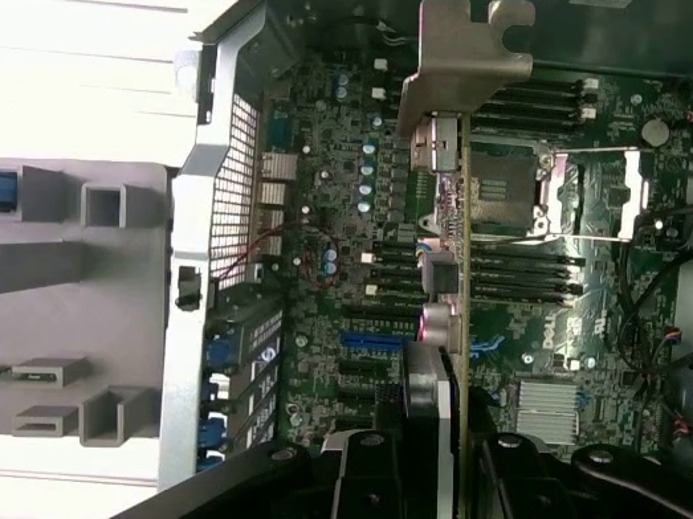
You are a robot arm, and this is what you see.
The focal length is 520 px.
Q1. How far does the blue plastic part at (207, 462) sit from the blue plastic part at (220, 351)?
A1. 5.6 cm.

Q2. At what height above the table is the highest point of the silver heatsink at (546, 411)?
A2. 1.8 cm.

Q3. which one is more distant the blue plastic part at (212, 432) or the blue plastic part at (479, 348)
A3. The blue plastic part at (479, 348).

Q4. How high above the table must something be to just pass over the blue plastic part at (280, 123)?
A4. 3.1 cm.

